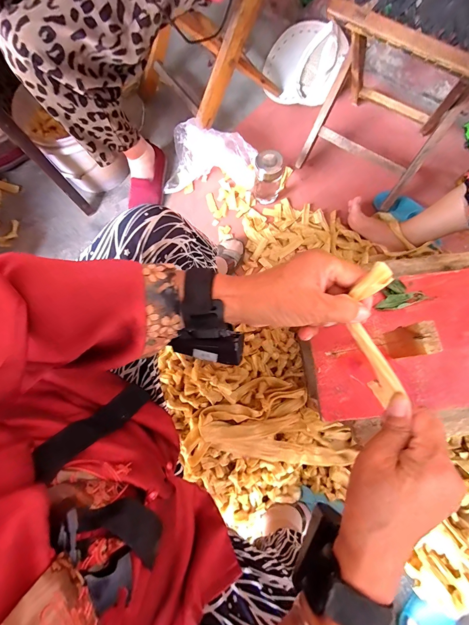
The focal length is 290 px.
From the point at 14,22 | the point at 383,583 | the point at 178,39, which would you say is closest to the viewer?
the point at 383,583

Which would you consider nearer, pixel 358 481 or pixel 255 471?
pixel 358 481

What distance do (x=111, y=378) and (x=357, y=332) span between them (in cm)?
30.3

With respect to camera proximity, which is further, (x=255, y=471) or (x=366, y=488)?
(x=255, y=471)

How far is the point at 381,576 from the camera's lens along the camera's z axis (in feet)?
0.654

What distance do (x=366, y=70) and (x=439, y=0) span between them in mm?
490

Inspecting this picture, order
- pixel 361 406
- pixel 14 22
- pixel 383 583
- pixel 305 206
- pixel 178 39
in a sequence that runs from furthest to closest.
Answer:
1. pixel 178 39
2. pixel 305 206
3. pixel 14 22
4. pixel 361 406
5. pixel 383 583

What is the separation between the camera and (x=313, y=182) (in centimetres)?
90.0

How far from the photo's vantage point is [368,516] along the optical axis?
208 millimetres

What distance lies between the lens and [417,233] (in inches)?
29.10

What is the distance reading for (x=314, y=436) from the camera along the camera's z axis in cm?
70.7

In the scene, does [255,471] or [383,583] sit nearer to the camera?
[383,583]

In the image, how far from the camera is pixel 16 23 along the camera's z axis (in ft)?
1.445

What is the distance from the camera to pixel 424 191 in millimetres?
881

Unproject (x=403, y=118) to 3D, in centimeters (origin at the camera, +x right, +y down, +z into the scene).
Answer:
(52.7, -60.7, 90.8)

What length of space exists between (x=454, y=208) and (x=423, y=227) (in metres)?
0.074

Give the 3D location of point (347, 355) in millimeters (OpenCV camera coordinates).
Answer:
(141, 53, 362)

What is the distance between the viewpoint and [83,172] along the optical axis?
811 millimetres

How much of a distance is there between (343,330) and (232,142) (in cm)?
68.4

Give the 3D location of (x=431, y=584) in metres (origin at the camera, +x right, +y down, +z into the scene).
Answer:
(0.403, 0.557, 0.596)

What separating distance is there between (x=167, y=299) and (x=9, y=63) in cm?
53.9

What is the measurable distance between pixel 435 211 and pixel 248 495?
0.792m

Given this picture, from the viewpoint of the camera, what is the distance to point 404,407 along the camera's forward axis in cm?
24.1
